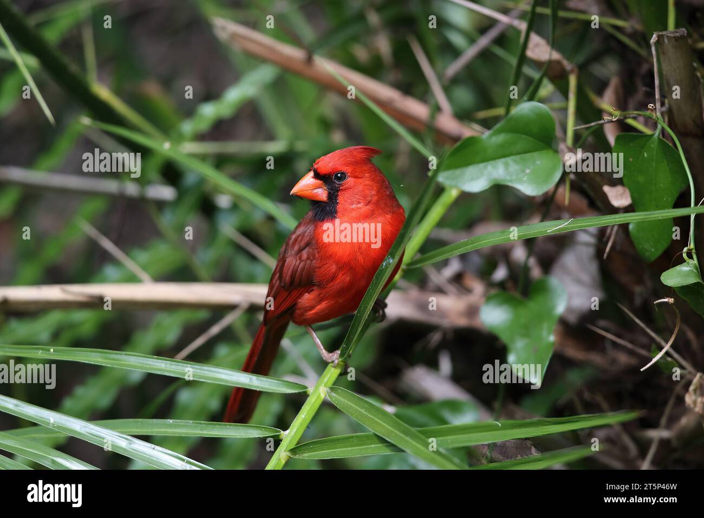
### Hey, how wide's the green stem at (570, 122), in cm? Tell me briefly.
Best guess: 0.4 cm.

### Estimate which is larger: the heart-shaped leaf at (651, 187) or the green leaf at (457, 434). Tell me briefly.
The green leaf, by longest dimension.

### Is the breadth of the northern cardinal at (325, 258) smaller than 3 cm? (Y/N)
N

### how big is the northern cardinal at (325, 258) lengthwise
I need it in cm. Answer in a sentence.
It's 19.7 cm long.

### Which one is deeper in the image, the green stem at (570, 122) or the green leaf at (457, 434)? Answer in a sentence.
That would be the green stem.

